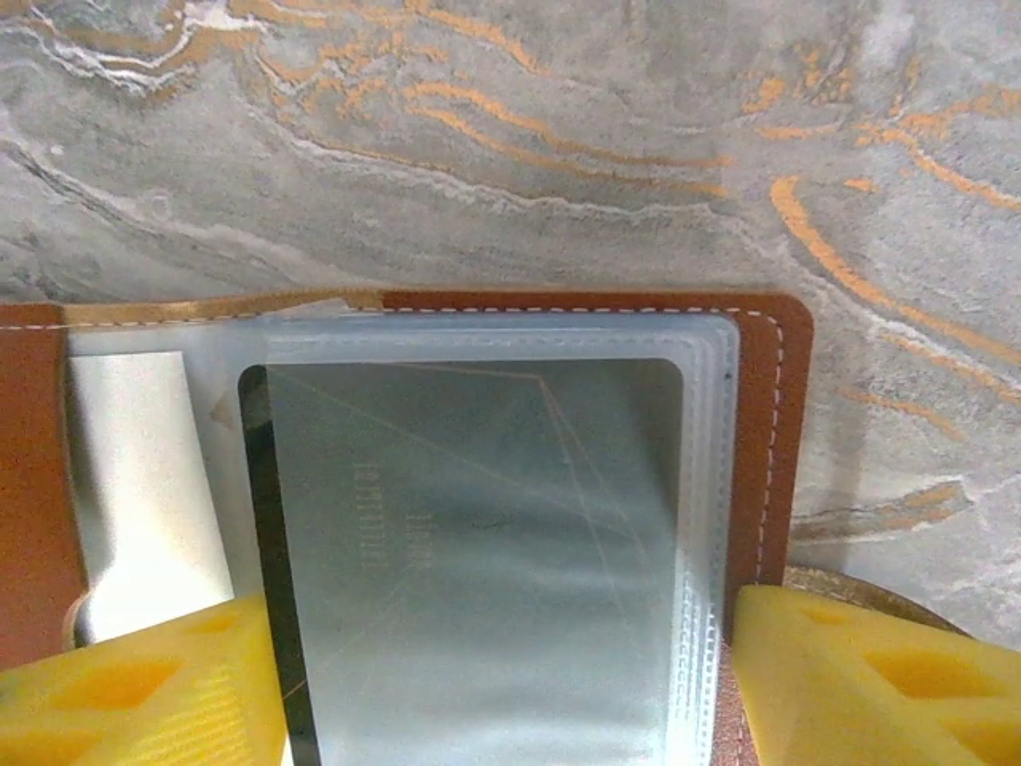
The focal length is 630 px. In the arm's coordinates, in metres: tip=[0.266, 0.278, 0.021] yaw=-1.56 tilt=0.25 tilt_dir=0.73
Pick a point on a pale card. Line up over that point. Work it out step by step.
Pale card: pixel (136, 463)
Spot straight below the gripper: (519, 619)
Gap right in the image ≈ -0.060 m
Gap up in the image ≈ 0.024 m
Image right, in the arm's axes = (cos(yaw), sin(yaw)) = (cos(-1.56), sin(-1.56)) = (0.011, -1.000)
Image up, in the arm's axes = (-sin(yaw), cos(yaw)) = (1.000, 0.011)
Move = gap right × image right + gap up × image up = -0.060 × (0.011, -1.000) + 0.024 × (1.000, 0.011) = (0.023, 0.060) m
New position = tip + move = (0.266, 0.278) + (0.023, 0.060) = (0.289, 0.338) m
Distance to move = √(0.023² + 0.060²) = 0.064 m
Lined up already (within 0.02 m)? 0.064 ≥ 0.02, so no
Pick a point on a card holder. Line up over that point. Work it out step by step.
Card holder: pixel (777, 415)
Spot straight below the gripper: (519, 619)
Gap right in the image ≈ 0.035 m
Gap up in the image ≈ 0.032 m
Image right, in the arm's axes = (cos(yaw), sin(yaw)) = (cos(-1.56), sin(-1.56)) = (0.011, -1.000)
Image up, in the arm's axes = (-sin(yaw), cos(yaw)) = (1.000, 0.011)
Move = gap right × image right + gap up × image up = 0.035 × (0.011, -1.000) + 0.032 × (1.000, 0.011) = (0.032, -0.035) m
New position = tip + move = (0.266, 0.278) + (0.032, -0.035) = (0.298, 0.243) m
Distance to move = √(0.032² + (-0.035)²) = 0.047 m
Lined up already (within 0.02 m)? 0.047 ≥ 0.02, so no
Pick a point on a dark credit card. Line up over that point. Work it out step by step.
Dark credit card: pixel (479, 527)
Spot straight below the gripper: (519, 619)
Gap right in the image ≈ -0.006 m
Gap up in the image ≈ 0.017 m
Image right, in the arm's axes = (cos(yaw), sin(yaw)) = (cos(-1.56), sin(-1.56)) = (0.011, -1.000)
Image up, in the arm's axes = (-sin(yaw), cos(yaw)) = (1.000, 0.011)
Move = gap right × image right + gap up × image up = -0.006 × (0.011, -1.000) + 0.017 × (1.000, 0.011) = (0.017, 0.006) m
New position = tip + move = (0.266, 0.278) + (0.017, 0.006) = (0.283, 0.284) m
Distance to move = √(0.017² + 0.006²) = 0.018 m
Lined up already (within 0.02 m)? 0.018 < 0.02, so yes
